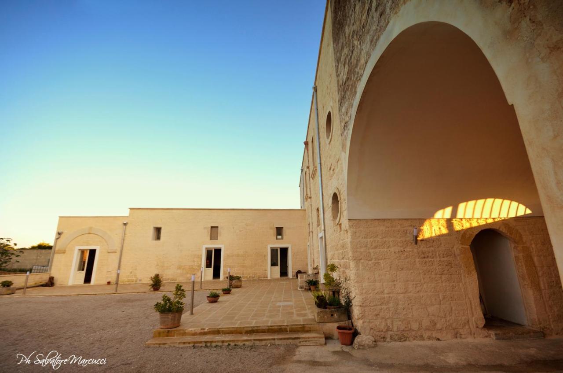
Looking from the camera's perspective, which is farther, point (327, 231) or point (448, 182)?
point (327, 231)

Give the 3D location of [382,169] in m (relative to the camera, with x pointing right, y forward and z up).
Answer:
(1.99, 4.81, 0.33)

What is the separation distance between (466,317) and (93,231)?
2011cm

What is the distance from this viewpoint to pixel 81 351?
15.2ft

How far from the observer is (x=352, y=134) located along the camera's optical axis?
4.42 metres

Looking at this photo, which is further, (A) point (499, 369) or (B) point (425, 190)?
(B) point (425, 190)

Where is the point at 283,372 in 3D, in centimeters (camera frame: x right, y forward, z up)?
(3, 366, -280)

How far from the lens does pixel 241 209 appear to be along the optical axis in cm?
1736

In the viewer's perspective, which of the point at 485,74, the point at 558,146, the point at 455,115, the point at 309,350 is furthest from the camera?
the point at 309,350

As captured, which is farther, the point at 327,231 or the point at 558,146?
the point at 327,231

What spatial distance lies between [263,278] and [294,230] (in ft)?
12.6

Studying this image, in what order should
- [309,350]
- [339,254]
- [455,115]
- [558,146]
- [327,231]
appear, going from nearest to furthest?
[558,146], [455,115], [309,350], [339,254], [327,231]

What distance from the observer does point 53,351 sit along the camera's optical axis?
464cm

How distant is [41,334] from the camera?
18.6ft

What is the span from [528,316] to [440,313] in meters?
1.79

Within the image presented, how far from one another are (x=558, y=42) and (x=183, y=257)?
18.0 m

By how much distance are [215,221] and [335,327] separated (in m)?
13.4

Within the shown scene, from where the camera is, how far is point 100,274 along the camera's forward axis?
1595cm

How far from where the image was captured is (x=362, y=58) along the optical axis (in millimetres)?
3973

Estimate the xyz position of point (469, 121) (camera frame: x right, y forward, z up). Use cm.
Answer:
(300, 390, 104)

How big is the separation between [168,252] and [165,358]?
44.0 ft

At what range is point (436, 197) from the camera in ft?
16.9

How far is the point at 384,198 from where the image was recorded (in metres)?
5.10
